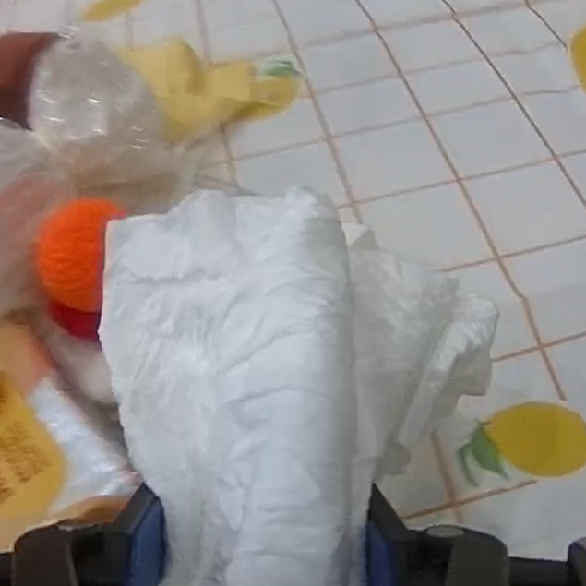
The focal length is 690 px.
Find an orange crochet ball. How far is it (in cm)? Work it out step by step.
Pixel: (70, 239)
Opposite edges: (61, 303), (88, 198)
Size in pixels = sqrt((88 - 61)**2 + (303 - 198)**2) = 108 px
Real size ~ 4.0 cm
Depth = focal length * real size / size in pixels = 690 * 4.0 / 108 = 25.6 cm
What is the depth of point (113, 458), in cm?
22.2
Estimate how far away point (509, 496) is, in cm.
21.4
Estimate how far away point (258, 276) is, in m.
0.128
